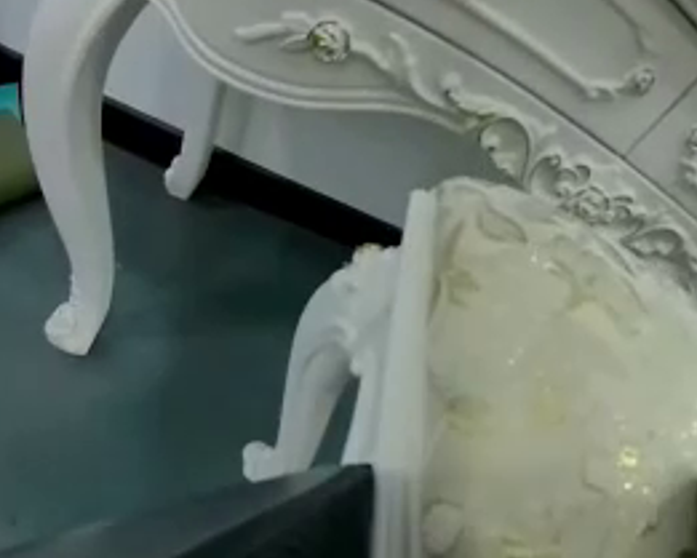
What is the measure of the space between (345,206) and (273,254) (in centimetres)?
17.6

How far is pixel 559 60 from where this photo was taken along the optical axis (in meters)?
0.234

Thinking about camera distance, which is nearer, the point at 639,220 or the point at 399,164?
the point at 639,220

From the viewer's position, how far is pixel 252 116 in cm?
78.6

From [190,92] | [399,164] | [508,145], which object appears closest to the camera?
[508,145]

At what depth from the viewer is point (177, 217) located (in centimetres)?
84.6

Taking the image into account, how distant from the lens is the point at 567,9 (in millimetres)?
208

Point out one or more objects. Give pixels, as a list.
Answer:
- stool [556,388]
- curved table leg [76,174]

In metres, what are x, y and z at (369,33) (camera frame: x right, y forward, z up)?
(0.003, 0.244, 0.155)

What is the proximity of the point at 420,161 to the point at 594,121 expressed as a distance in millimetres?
522

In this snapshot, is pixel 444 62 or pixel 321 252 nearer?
pixel 444 62

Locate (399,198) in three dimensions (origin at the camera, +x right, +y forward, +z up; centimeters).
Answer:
(9.8, 84.7, 16.6)

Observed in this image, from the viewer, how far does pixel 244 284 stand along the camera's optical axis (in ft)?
2.664

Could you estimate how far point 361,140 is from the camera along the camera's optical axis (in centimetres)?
76.8

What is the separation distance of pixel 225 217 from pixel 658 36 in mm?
825

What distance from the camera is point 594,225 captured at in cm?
31.7

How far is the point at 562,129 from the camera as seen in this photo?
27.0cm

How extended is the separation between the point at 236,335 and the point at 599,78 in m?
0.675
